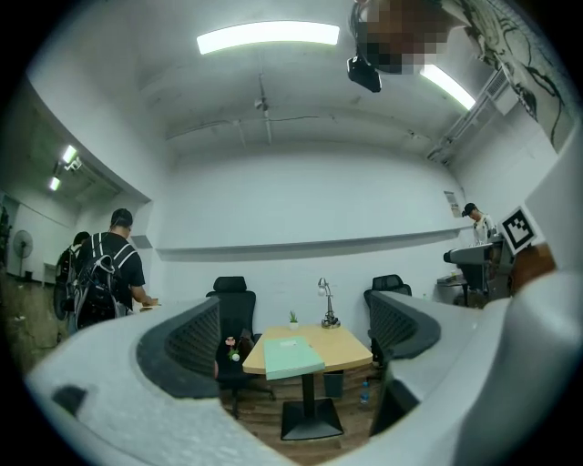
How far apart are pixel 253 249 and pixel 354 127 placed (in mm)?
2240

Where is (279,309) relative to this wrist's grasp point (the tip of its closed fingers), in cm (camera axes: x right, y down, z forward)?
(-18.1, 79.5, 123.8)

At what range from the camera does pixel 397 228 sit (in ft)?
4.920

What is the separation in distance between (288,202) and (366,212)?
3.121 ft

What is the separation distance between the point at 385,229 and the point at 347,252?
554 millimetres

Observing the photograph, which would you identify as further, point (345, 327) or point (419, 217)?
point (419, 217)

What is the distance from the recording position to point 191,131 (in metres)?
1.441

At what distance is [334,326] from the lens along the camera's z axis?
0.880m

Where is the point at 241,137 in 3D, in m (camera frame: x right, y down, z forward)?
(-0.742, -1.295, 1.624)

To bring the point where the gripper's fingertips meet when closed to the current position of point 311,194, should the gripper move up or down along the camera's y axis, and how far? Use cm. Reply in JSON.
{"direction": "up", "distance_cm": 49.3}

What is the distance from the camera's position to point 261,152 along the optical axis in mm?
1806

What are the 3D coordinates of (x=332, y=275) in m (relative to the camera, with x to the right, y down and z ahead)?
(0.411, 0.500, 1.474)

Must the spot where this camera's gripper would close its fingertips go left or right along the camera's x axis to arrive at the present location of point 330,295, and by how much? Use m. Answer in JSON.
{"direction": "right", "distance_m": 0.273}

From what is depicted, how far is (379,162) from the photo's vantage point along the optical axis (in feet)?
6.006

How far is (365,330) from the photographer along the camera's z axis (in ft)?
4.201

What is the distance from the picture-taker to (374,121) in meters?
1.539

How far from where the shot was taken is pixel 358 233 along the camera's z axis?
1471 millimetres

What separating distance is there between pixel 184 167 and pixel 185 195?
615 mm

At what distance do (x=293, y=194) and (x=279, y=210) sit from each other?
0.895 feet

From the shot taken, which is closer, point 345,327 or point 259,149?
point 345,327

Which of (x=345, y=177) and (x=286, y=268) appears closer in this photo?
(x=286, y=268)

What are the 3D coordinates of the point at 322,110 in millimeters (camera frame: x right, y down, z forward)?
(366, -1661, 1516)

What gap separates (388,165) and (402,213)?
2.814 feet

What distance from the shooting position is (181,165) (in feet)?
5.761

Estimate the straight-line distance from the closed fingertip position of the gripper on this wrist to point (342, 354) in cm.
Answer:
69.1
